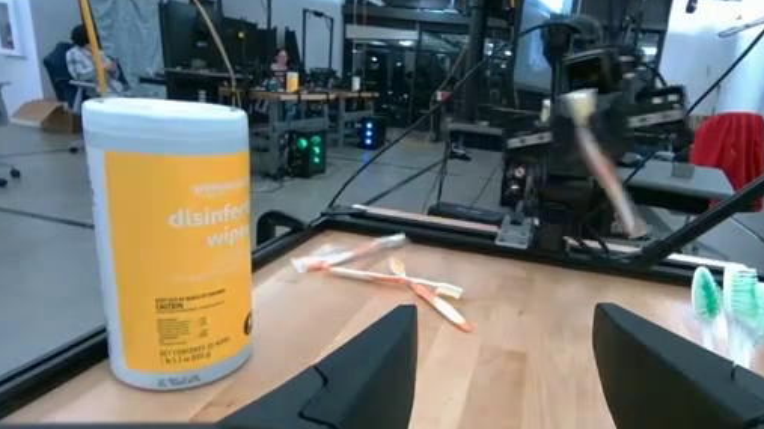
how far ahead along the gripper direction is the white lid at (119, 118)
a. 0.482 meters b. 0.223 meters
b.
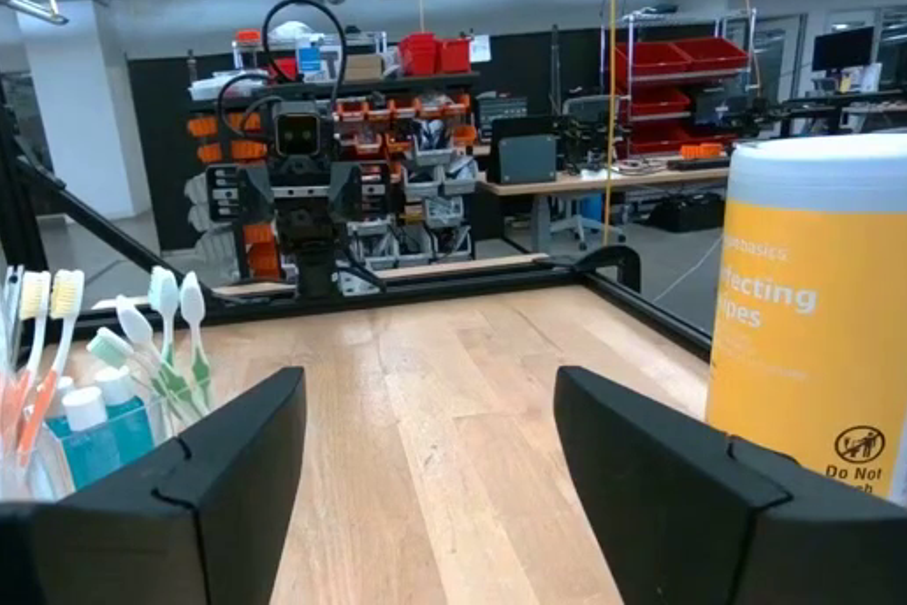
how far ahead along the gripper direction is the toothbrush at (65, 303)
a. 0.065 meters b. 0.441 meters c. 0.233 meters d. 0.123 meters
c.
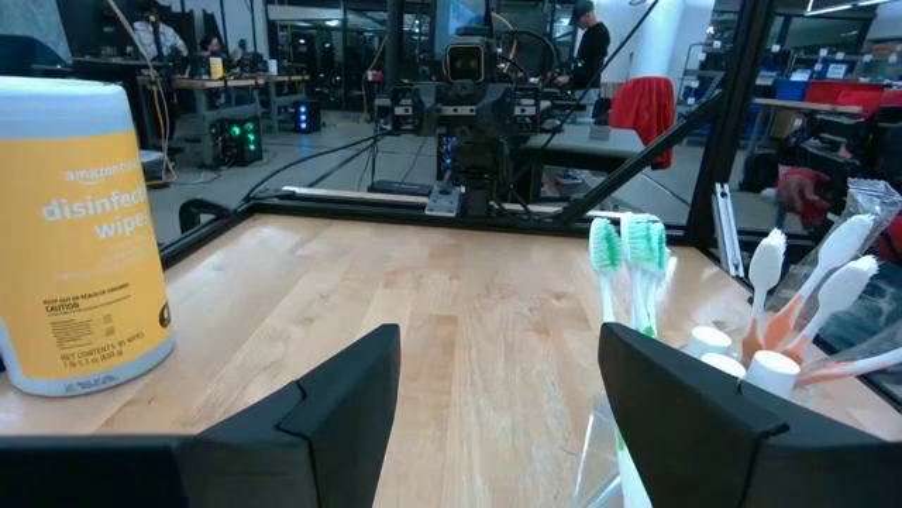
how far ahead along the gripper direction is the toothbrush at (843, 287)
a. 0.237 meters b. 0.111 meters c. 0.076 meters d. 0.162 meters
b.
